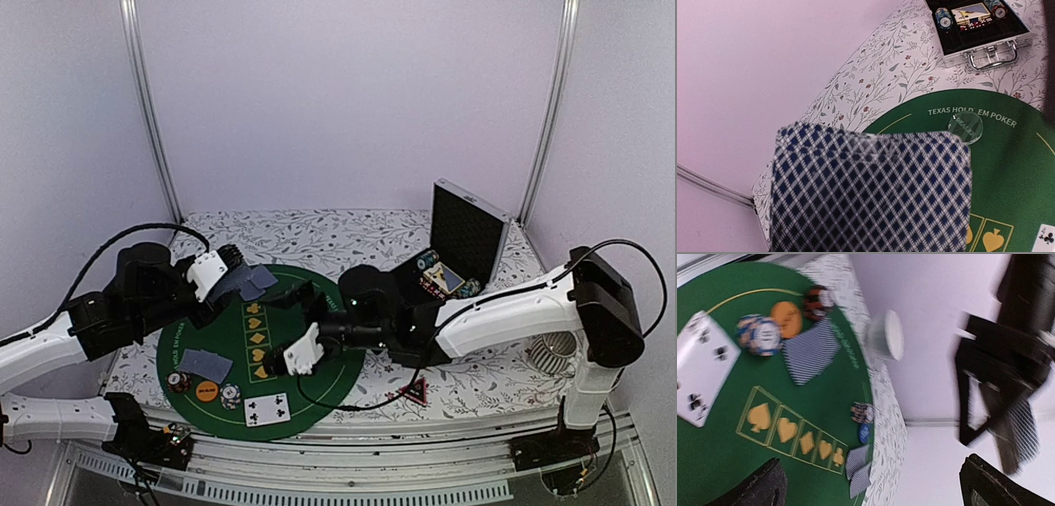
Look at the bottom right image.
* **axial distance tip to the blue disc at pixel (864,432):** 238mm
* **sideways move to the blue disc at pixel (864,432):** 11mm to the left
